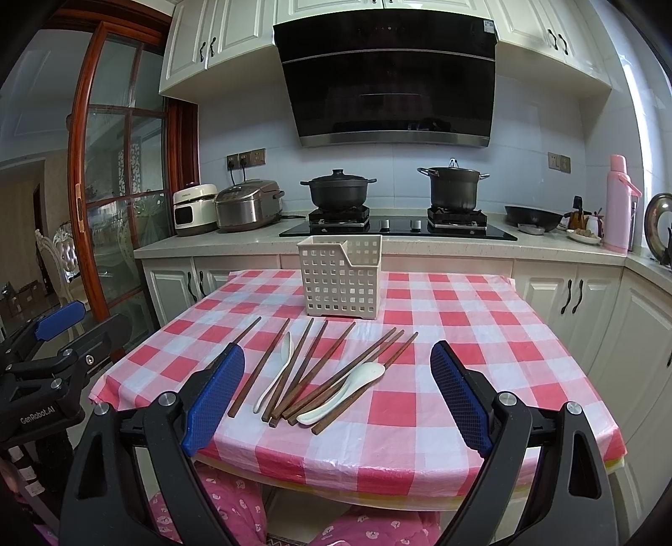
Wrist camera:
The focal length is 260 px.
Based on this photo, what's the distance between the surface at (x=404, y=139) and the checkered table located at (x=482, y=336) (cm)?
Straight line: 97.4 centimeters.
Assess if the checkered table located at (x=482, y=336) is at a larger distance from the camera than the surface at (x=262, y=203). Reply YES or NO.
NO
Order the surface at (x=184, y=313) and the surface at (x=246, y=82) by distance to the camera: which is closest?
The surface at (x=184, y=313) is the nearer one.
